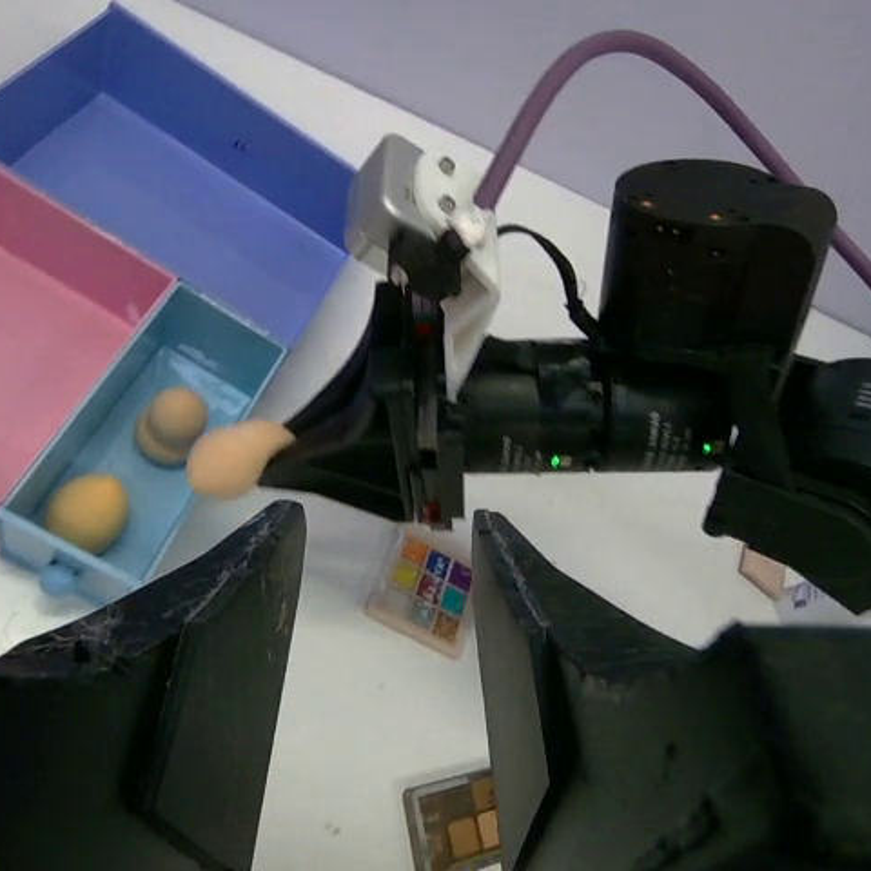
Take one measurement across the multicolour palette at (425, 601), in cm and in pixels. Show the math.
True size ~ 6.9 cm
Edge pixels: (410, 636), (449, 548)
Size in the image = sqrt((449 - 410)**2 + (636 - 548)**2) = 96 px
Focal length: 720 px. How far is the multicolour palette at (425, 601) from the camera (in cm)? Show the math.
Depth = focal length * true size / size in the image = 720 * 6.9 / 96 = 51.8 cm
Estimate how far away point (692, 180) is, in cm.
23.5
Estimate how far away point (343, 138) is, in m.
0.630
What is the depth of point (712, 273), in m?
0.228
